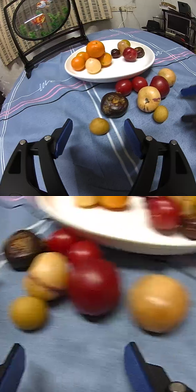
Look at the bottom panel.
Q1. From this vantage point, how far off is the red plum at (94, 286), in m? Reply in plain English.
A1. Its depth is about 0.142 meters.

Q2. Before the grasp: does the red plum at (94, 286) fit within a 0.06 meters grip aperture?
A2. Yes.

